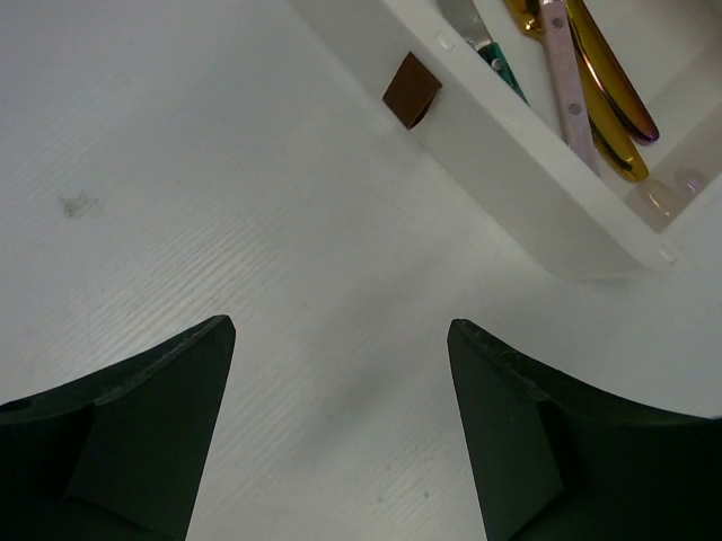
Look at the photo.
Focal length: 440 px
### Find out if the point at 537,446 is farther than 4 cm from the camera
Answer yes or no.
yes

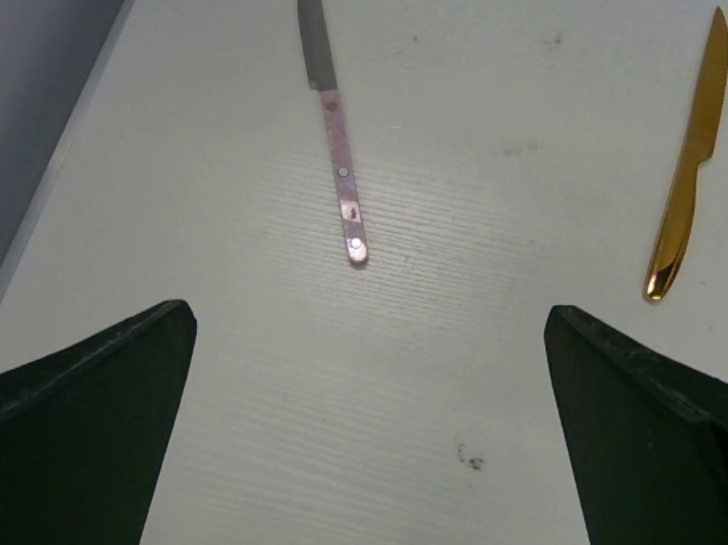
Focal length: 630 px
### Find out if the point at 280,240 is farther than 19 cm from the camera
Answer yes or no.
yes

